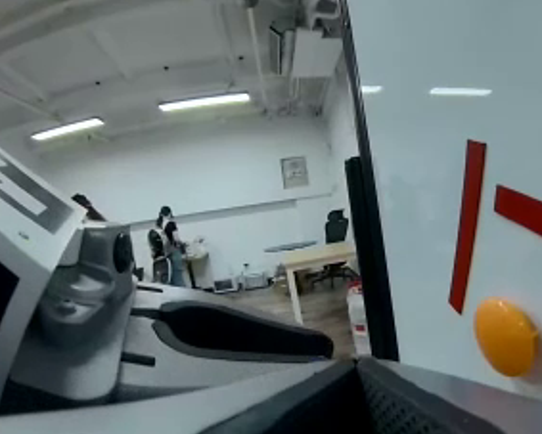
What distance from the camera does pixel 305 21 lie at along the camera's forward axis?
2.474 meters

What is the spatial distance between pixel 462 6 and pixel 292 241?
14.622 ft

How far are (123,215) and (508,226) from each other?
5173mm

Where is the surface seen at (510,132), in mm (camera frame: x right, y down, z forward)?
(72, -27, 67)

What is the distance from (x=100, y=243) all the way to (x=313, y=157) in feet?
14.508

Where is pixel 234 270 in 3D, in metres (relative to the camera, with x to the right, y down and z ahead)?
(-0.582, 0.834, 4.628)

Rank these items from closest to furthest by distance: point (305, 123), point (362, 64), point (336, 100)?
1. point (362, 64)
2. point (336, 100)
3. point (305, 123)

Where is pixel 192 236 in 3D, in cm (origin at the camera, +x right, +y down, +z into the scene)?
(-121.9, 29.2, 461.3)

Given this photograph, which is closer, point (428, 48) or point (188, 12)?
point (428, 48)

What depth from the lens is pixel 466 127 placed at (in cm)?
9.0

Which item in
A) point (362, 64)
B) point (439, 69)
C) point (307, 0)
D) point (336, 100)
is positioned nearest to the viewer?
point (439, 69)

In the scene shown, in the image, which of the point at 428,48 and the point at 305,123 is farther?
the point at 305,123

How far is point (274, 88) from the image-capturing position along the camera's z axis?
3981 millimetres

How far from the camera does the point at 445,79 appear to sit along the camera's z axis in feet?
0.321

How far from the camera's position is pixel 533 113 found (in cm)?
5.6

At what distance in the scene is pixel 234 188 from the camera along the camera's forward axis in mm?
4464

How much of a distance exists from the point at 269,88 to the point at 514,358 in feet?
14.218

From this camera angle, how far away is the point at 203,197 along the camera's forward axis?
4504 millimetres

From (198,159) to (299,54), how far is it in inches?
90.24

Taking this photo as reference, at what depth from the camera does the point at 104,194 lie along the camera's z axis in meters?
4.661

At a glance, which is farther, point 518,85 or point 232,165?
point 232,165

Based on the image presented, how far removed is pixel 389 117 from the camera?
16.3cm

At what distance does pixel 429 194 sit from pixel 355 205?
110 mm
